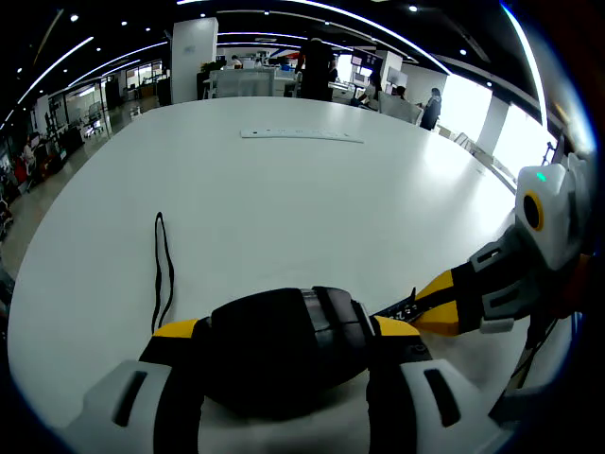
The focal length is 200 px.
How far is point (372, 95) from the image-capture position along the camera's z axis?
2.269 metres

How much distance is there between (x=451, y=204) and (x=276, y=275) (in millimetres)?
382

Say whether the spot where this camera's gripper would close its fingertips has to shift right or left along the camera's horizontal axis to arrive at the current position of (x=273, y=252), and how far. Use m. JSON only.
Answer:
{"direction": "left", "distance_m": 0.023}

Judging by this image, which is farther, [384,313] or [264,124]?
[264,124]

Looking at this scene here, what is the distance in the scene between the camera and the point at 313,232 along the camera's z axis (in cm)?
20.8

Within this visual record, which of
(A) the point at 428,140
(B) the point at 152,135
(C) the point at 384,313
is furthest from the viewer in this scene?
(A) the point at 428,140

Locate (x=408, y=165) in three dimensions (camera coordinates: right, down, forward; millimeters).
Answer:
(274, -152, 403)

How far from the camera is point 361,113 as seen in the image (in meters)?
0.791

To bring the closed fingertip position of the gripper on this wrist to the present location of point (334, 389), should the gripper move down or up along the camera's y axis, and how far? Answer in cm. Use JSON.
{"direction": "down", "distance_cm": 5.3}

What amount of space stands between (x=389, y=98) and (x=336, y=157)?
4.126 feet

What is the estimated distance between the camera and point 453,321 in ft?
0.331

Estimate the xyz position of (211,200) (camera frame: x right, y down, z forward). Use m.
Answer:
(-0.099, -0.034, 0.222)

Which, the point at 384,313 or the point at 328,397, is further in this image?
the point at 384,313

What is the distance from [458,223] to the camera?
272 mm

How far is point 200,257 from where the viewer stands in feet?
0.547

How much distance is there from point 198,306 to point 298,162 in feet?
0.853

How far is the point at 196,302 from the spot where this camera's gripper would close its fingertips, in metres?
0.084

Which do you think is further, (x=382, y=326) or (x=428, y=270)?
(x=428, y=270)

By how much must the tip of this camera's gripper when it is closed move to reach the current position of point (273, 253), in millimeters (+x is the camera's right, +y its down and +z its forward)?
(-22, -37, 67)

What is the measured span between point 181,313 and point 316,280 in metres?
0.115

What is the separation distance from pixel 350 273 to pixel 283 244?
69 millimetres

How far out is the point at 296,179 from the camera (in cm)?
27.5

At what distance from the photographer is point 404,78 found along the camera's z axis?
2795 mm

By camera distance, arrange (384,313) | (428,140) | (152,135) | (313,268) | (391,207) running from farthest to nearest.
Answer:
1. (428,140)
2. (152,135)
3. (391,207)
4. (313,268)
5. (384,313)

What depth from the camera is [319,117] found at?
22.31 inches

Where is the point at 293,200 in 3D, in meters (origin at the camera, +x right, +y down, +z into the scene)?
(-0.001, -0.036, 0.242)

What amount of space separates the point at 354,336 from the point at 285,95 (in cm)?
325.5
